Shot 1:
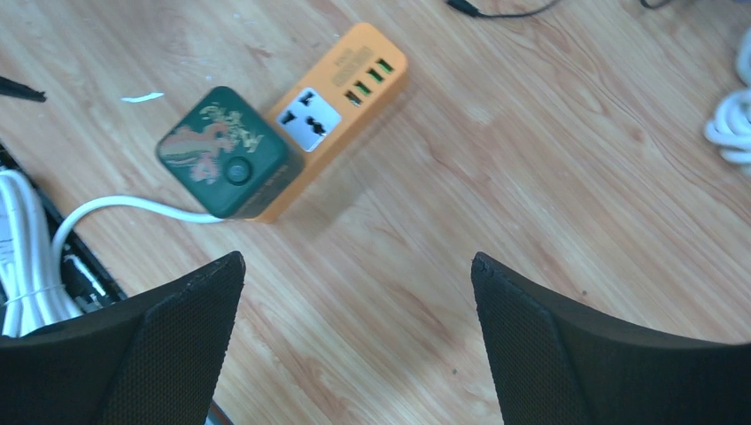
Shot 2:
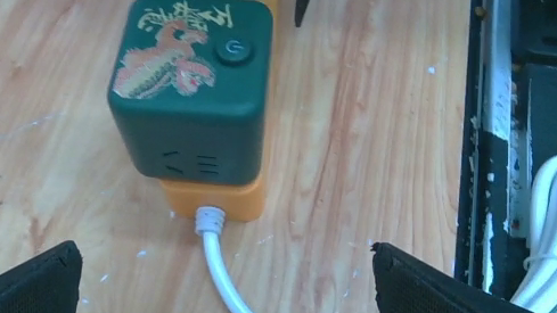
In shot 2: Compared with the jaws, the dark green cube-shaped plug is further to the left in the image.
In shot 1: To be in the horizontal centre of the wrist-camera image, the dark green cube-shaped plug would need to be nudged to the right.
